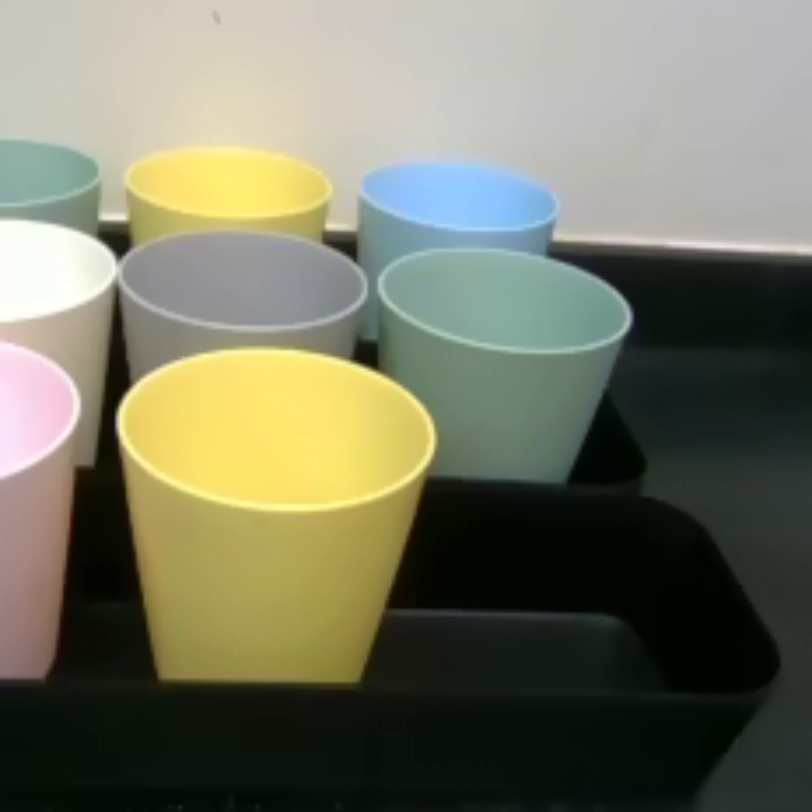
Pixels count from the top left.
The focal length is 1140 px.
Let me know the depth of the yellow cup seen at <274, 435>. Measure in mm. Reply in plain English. In camera coordinates, the yellow cup seen at <274, 435> has a depth of 299 mm.
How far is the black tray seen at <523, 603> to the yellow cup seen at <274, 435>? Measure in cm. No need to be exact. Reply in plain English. The black tray seen at <523, 603> and the yellow cup seen at <274, 435> sit about 10 cm from each other.
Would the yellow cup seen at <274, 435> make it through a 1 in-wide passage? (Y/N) N.
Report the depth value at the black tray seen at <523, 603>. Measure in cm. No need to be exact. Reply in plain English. The distance from the camera to the black tray seen at <523, 603> is 35 cm.
